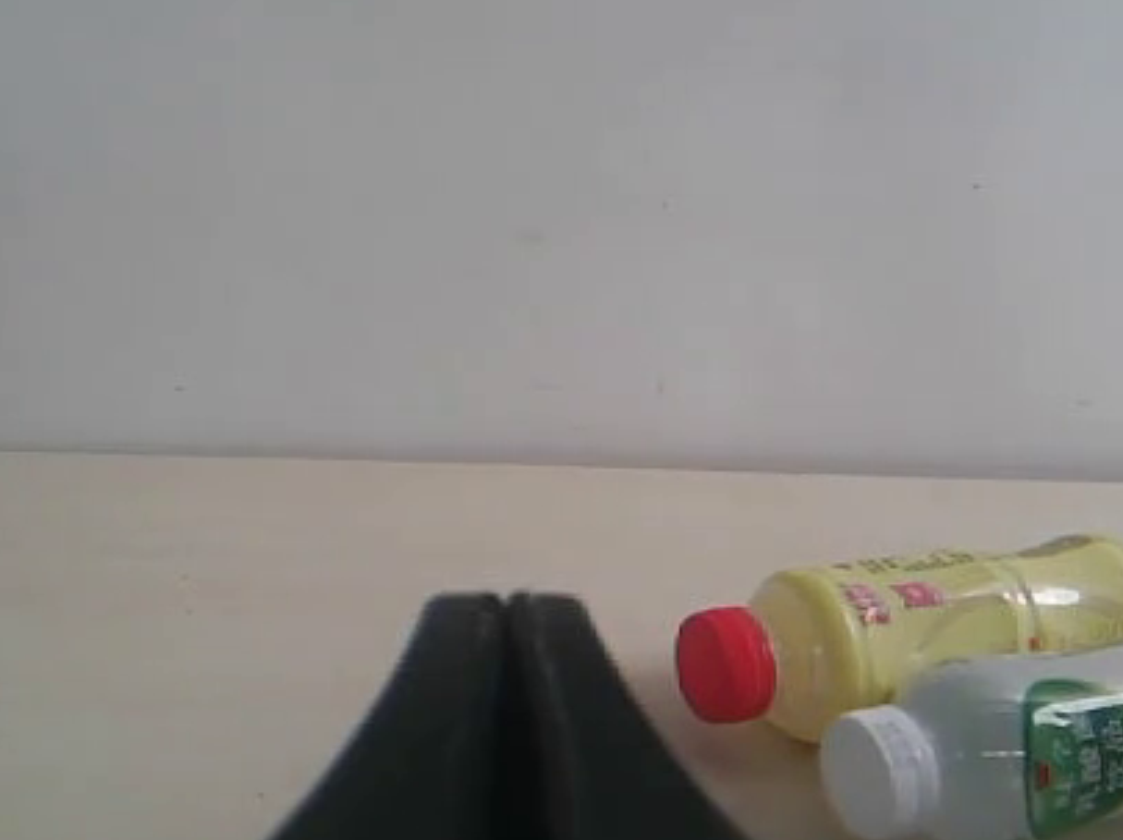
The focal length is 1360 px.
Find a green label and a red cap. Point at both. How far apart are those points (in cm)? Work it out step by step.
Green label: pixel (1096, 741), depth ~ 44.7 cm
Red cap: pixel (725, 669), depth ~ 49.1 cm
Offset across the image ~ 11.4 cm
Depth offset = 49.1 - 44.7 = 4.4 cm
Straight-line distance = sqrt(offset across the image**2 + depth offset**2) = sqrt(11.4**2 + 4.4**2) = 12.2 cm
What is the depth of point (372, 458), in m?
0.725
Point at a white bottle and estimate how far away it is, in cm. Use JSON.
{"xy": [1002, 752], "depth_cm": 43.6}
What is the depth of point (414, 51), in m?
0.652
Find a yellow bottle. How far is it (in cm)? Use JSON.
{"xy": [830, 641], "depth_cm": 48.8}
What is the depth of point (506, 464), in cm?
72.3
